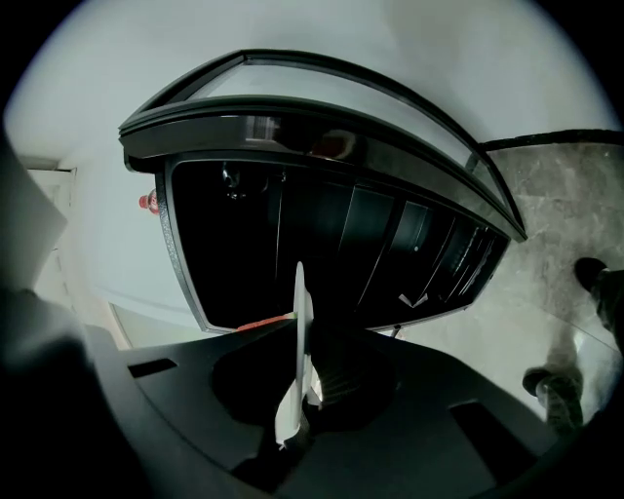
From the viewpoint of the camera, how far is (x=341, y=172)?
0.532 feet

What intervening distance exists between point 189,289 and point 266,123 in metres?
0.29

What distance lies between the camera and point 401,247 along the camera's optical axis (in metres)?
0.60

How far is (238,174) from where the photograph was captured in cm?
18.5

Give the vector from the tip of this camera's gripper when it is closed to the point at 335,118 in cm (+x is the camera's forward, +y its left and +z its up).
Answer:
(-1.8, -2.6, 15.1)

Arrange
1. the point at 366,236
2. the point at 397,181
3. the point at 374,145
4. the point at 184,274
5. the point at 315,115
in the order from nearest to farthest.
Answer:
the point at 315,115 < the point at 374,145 < the point at 397,181 < the point at 184,274 < the point at 366,236

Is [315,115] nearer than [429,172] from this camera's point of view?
Yes

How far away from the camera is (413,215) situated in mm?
543

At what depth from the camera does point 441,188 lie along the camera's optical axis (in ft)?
0.48

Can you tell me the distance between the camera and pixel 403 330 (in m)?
0.87

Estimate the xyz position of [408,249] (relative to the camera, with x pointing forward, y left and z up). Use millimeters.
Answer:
(615, -452, -7)

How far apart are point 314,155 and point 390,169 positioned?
0.264ft

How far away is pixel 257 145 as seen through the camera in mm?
114

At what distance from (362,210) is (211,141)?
0.48 m

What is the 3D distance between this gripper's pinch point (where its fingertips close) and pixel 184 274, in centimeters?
23.2

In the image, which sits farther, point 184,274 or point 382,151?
point 184,274

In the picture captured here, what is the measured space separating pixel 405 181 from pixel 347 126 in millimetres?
107

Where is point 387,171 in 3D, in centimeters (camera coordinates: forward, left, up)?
(13.6, -8.1, 8.3)

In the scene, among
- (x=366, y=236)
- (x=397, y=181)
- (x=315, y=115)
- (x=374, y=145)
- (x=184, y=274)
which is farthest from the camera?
(x=366, y=236)

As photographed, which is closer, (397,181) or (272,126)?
(272,126)

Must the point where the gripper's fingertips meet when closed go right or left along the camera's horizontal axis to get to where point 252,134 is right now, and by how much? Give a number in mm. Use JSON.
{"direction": "left", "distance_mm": 43}

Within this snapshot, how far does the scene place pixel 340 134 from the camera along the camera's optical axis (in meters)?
0.10

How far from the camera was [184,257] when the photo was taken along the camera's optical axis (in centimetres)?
19.3

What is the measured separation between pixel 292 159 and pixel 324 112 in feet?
0.22

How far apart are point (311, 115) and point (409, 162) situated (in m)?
0.10

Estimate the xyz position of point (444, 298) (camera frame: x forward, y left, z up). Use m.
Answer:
(0.453, -0.531, -0.201)
